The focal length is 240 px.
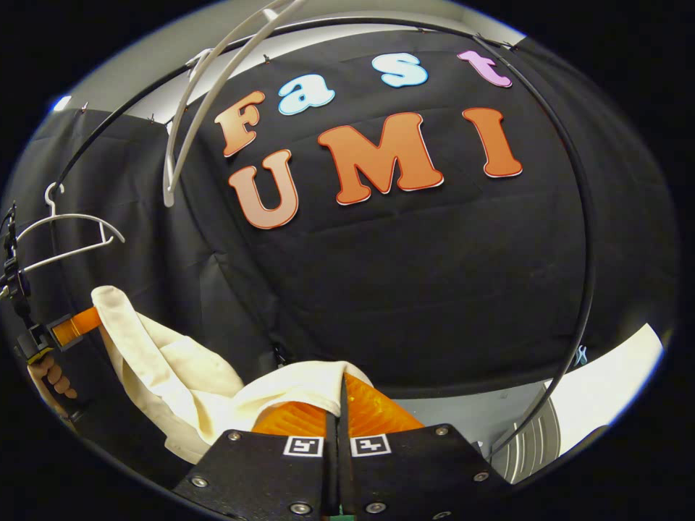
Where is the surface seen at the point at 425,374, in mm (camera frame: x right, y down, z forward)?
(421, 671, 1026)

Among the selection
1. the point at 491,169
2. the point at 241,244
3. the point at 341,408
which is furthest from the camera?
the point at 241,244

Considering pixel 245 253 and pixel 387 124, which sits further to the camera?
pixel 245 253

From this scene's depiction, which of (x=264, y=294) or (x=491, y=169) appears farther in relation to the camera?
(x=264, y=294)

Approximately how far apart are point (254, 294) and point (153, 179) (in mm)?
893

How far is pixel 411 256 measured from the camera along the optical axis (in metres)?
0.824

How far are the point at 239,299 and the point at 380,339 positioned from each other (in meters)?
0.731

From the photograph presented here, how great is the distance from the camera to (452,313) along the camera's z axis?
0.869m

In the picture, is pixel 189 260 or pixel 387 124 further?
pixel 189 260

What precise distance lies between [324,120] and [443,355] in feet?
4.158

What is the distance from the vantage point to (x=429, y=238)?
782 mm

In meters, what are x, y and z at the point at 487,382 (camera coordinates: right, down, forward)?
(0.799, 0.751, 0.933)

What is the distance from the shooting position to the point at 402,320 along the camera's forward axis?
0.938m

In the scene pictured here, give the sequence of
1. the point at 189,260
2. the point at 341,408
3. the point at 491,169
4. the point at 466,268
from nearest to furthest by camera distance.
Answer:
1. the point at 341,408
2. the point at 491,169
3. the point at 466,268
4. the point at 189,260

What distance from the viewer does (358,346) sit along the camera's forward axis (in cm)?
106.0

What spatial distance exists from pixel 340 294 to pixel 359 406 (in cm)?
87.3

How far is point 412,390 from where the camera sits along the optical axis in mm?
1097

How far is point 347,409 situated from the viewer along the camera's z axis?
9.2 cm

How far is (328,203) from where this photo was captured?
0.823m

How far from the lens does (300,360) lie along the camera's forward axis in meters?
1.233

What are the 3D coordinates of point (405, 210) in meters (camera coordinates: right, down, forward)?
(0.200, -0.197, 0.764)

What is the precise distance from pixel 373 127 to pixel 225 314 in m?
1.121

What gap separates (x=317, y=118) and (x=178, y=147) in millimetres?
863
